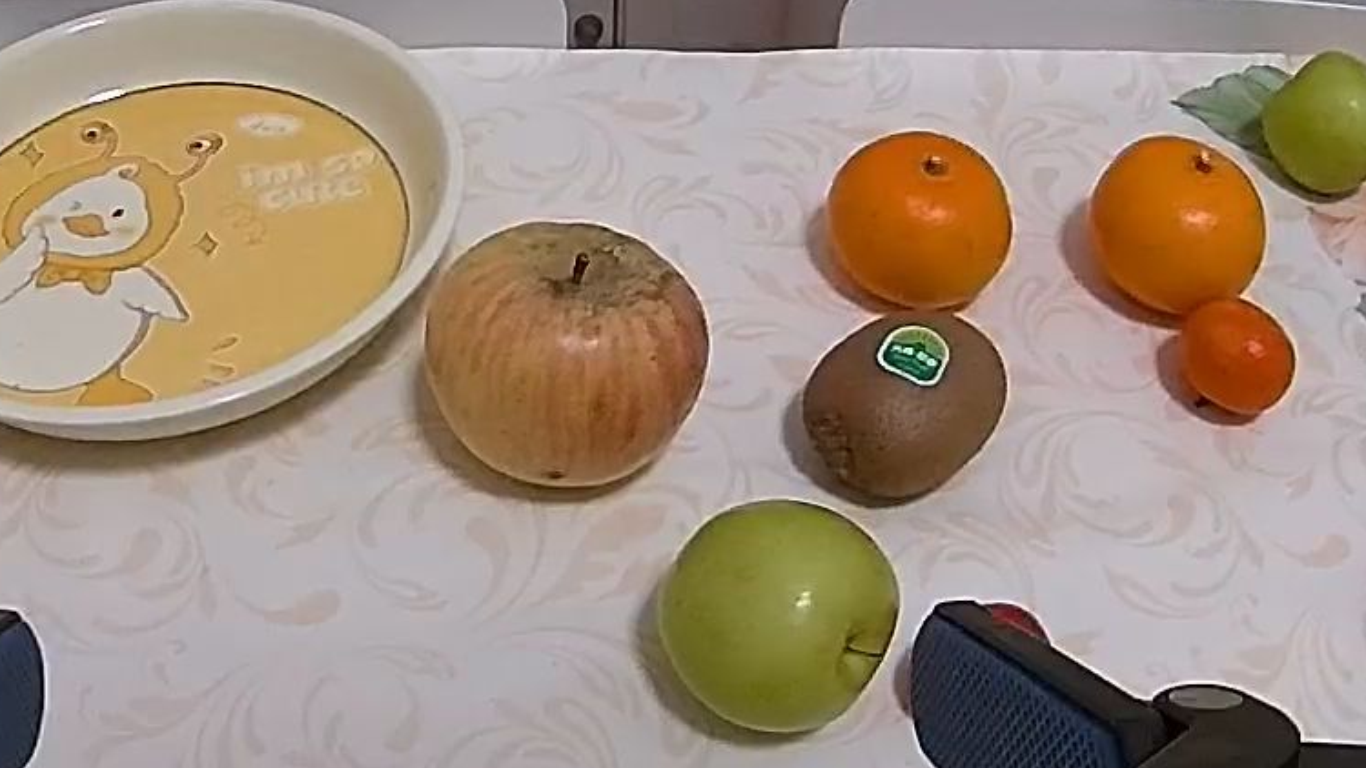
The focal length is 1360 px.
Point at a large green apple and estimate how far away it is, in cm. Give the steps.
Pixel: (774, 606)
Edge pixels: (717, 714), (837, 513)
Apparent size = √((837 - 717)² + (714 - 513)²) = 234 px
True size ≈ 5.4 cm
Depth = focal length × true size / apparent size = 1360 × 5.4 / 234 = 31.4 cm
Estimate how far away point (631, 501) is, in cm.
36.6
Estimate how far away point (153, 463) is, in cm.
37.9
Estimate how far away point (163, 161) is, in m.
0.462
